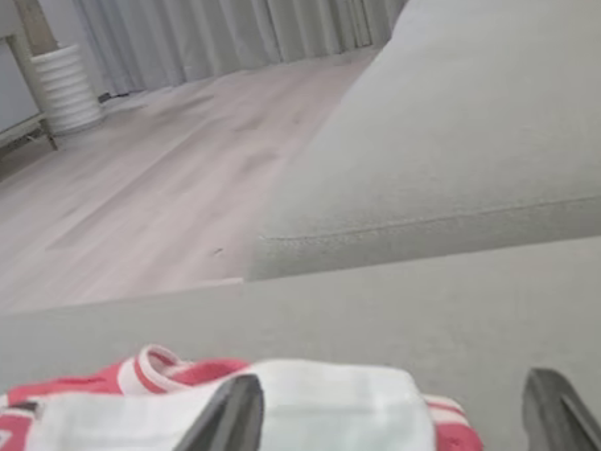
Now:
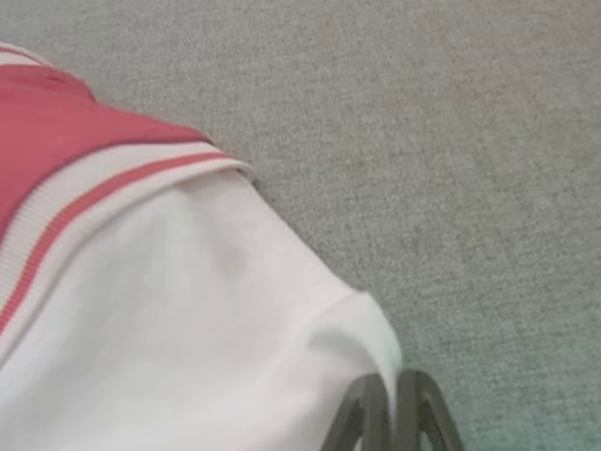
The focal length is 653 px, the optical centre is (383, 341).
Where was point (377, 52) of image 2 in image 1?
out of view
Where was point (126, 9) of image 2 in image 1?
[585, 366]
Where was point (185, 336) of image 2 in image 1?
out of view
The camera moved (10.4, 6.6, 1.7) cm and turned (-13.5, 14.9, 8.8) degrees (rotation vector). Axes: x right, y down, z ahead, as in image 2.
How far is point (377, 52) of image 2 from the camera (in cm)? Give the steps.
In image 1: out of view, so can't triangulate
Estimated depth ≈ 19.4 cm
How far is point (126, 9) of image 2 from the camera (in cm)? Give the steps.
In image 1: (585, 366)
Lens distortion: small
Without the rotation = (585, 366) rotated by (13.5, -14.9, -8.8) degrees = (401, 195)
Disparity in x = 401 - 126 = 275 px
Pixels from centre = 401 - 383 = 18 px
Depth = (focal length × move right - pixels from centre × move ahead) / disparity = (653 × 10.4 - 18 × 1.7) / 275 = (6791.2 - 30.6) / 275 = 6760.6 / 275 = 24.6 cm
